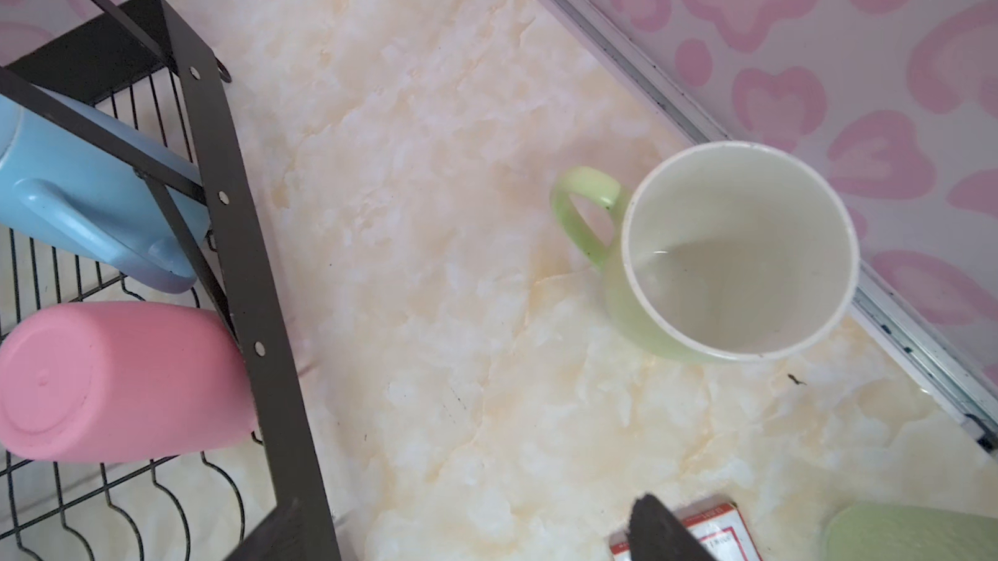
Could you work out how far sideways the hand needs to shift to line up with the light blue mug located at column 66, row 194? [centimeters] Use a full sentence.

The off-center distance of the light blue mug located at column 66, row 194 from the gripper centerline is 20.1 cm left.

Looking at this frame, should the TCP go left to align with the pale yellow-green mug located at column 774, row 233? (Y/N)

N

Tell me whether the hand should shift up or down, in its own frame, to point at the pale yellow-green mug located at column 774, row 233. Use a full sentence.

In the gripper's frame, pointing straight at the pale yellow-green mug located at column 774, row 233 requires the gripper to move up.

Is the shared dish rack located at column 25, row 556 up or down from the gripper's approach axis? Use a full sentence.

To aim directly at the shared dish rack located at column 25, row 556, the end effector must shift, in its own frame, down.

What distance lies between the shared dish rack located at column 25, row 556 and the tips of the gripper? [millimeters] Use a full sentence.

Measured from the fingertips, the shared dish rack located at column 25, row 556 is 360 mm away.

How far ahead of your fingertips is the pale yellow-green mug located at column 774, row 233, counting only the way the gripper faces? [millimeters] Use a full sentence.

The axial distance from the jaws to the pale yellow-green mug located at column 774, row 233 is 113 mm.

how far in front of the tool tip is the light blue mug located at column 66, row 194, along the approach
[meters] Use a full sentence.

In the pointing direction, the distance still to close between the jaws and the light blue mug located at column 66, row 194 is 0.143 m.

